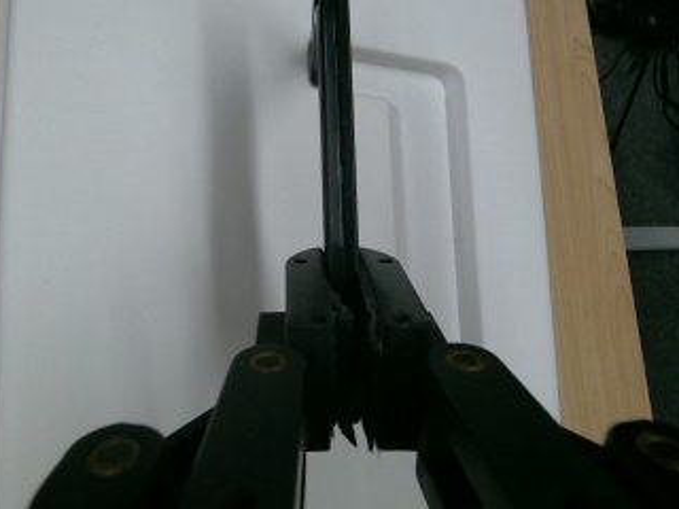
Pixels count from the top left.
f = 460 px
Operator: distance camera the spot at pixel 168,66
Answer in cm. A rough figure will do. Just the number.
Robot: 27
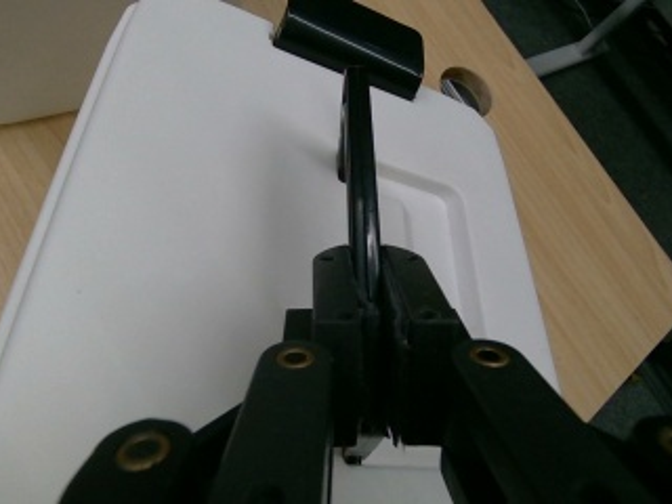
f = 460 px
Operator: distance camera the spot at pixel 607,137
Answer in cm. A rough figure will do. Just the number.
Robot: 146
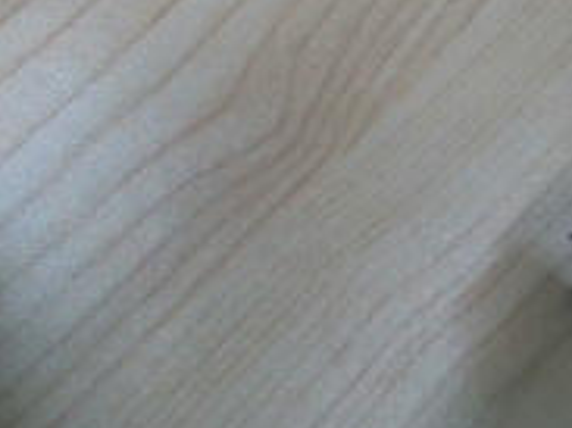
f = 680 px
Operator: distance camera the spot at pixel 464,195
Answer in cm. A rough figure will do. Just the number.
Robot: 11
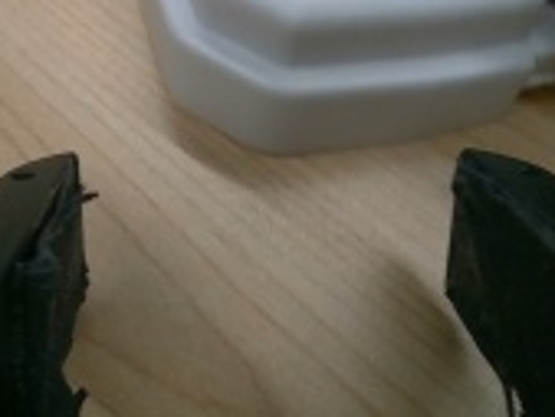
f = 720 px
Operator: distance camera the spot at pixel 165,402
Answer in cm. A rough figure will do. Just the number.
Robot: 11
